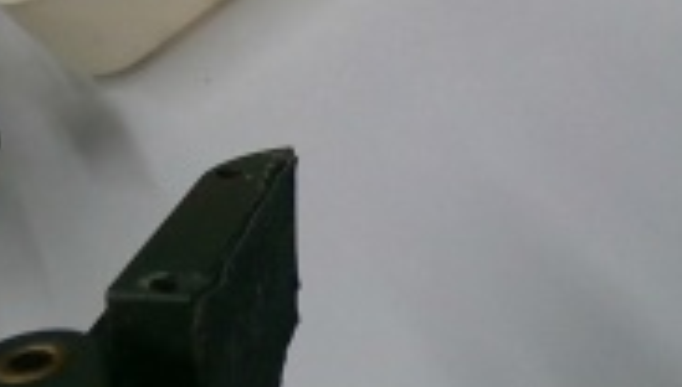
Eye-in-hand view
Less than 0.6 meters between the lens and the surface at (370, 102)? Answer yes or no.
yes
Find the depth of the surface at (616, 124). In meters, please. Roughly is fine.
It's 0.21 meters away.
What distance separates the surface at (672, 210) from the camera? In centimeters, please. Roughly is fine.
Looks like 19 centimeters.
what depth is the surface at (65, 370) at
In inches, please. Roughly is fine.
Depth: 3 inches.
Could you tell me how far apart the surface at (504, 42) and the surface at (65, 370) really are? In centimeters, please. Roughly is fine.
Around 20 centimeters, point to point.
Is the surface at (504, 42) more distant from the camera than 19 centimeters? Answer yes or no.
yes
